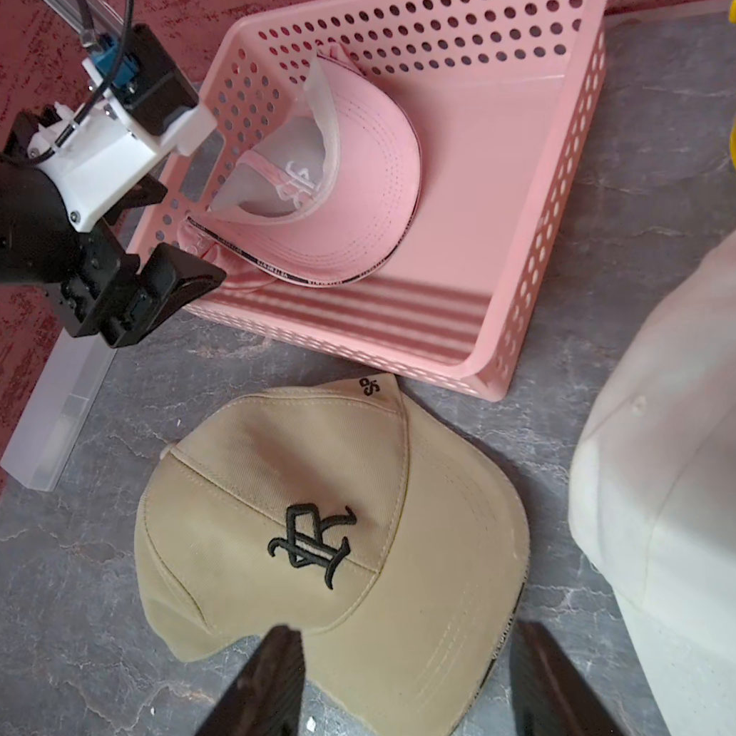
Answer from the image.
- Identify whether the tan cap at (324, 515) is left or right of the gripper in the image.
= left
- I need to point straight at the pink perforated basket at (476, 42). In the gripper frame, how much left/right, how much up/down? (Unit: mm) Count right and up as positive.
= +55, +138
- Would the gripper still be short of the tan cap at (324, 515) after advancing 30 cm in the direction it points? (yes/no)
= no
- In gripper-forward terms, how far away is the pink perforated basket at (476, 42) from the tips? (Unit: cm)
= 36.4
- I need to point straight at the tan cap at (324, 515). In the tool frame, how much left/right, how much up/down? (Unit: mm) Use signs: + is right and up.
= -44, -97
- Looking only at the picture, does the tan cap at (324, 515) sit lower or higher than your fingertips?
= higher
